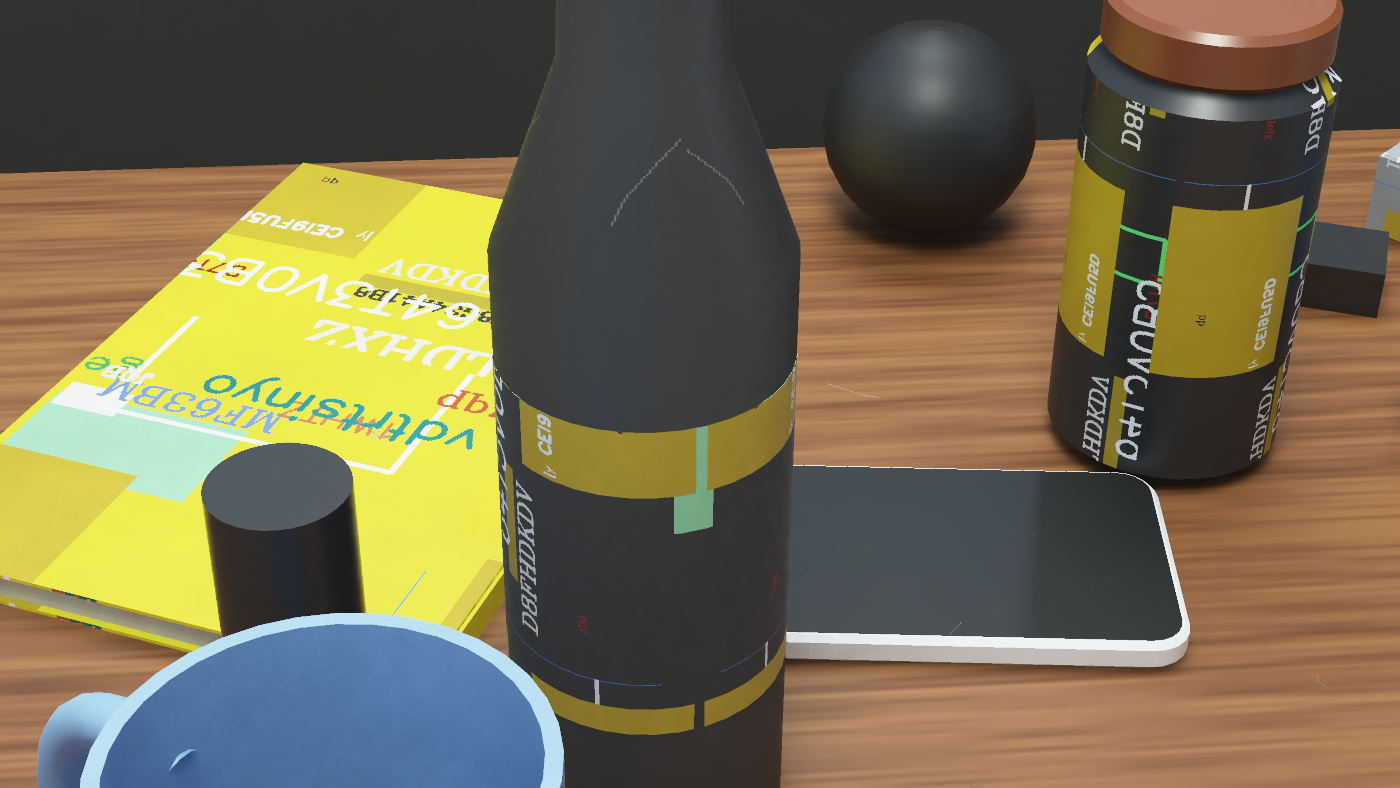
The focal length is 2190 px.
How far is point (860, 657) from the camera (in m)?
0.53
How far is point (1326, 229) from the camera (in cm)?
67.9
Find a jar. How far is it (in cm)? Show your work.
Position in the image: (1191, 230)
Opposite edges: (1068, 221), (1309, 248)
Size in the image = √((1309 - 1068)² + (248 - 221)²) = 243 px
True size ≈ 6.1 cm
Distance from the camera = focal length · true size / size in the image = 2190 · 6.1 / 243 = 55.0 cm
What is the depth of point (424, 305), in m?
0.65
